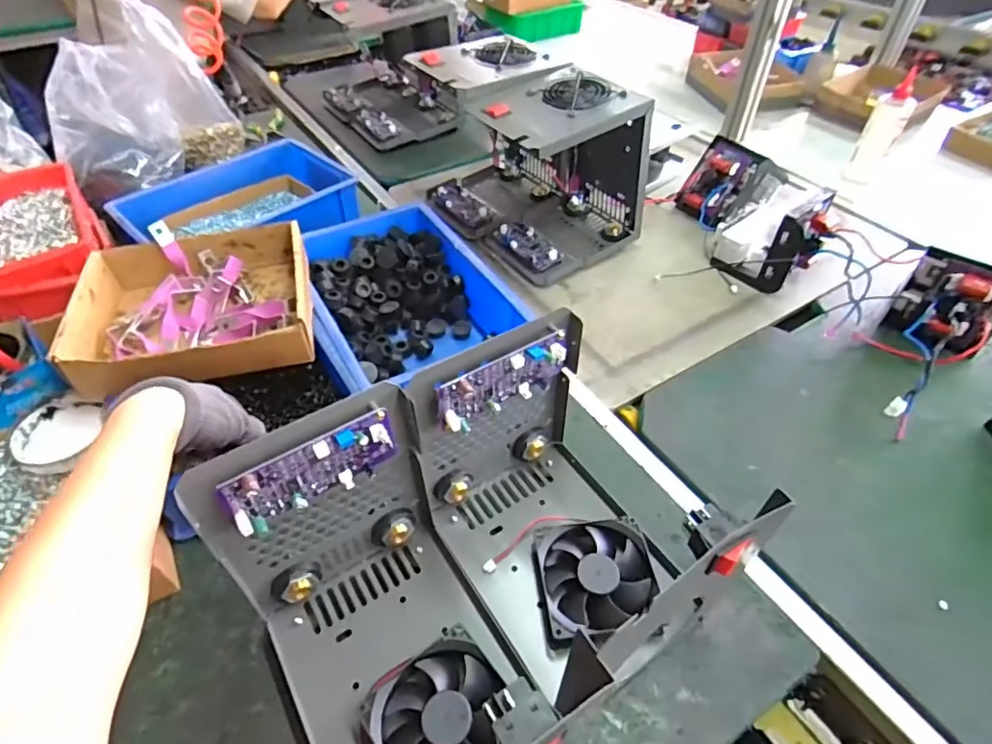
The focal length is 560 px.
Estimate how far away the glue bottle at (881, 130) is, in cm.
92.0
